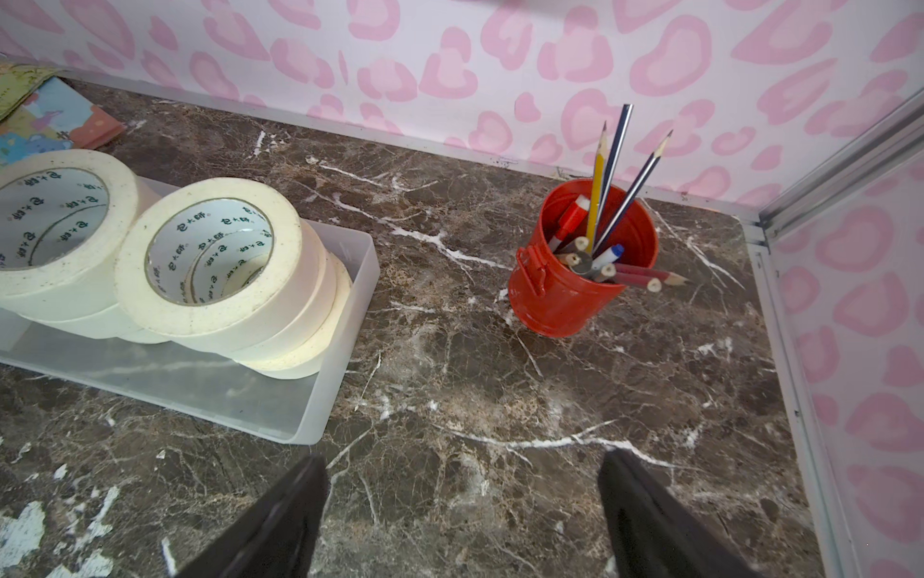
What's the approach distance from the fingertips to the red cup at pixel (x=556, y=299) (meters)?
0.175 meters
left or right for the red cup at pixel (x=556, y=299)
right
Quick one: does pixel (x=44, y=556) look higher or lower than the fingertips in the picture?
lower
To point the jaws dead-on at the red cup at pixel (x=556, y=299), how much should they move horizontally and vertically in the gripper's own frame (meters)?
right 0.080 meters and down 0.039 meters
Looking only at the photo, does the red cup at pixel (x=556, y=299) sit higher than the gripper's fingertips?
yes
